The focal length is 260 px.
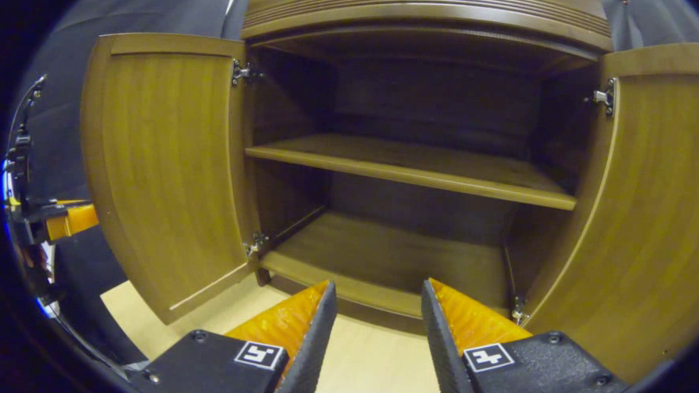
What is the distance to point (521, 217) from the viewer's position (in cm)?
49.9

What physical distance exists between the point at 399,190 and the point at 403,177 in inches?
14.07

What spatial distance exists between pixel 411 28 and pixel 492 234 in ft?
1.953

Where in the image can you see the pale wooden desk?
(379, 386)

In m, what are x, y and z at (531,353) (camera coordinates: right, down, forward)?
(0.057, 0.061, 0.052)

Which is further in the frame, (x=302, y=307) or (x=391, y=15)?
(x=391, y=15)

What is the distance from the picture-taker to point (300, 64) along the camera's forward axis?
1.583 feet

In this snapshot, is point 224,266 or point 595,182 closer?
point 595,182

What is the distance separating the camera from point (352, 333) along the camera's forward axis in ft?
1.535

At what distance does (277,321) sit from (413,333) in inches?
18.72

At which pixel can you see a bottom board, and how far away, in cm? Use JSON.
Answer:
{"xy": [387, 259], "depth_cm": 55.6}

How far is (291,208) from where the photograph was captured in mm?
614

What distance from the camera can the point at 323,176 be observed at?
2.382 feet

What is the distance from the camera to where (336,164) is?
14.17 inches

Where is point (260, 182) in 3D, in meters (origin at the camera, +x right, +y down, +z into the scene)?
(-0.180, -0.031, 0.494)

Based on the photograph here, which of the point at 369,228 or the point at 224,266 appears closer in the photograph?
the point at 224,266

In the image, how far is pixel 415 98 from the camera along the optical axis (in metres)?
0.541

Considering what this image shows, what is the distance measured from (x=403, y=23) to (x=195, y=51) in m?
0.304

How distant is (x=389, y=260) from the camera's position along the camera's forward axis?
0.553 m
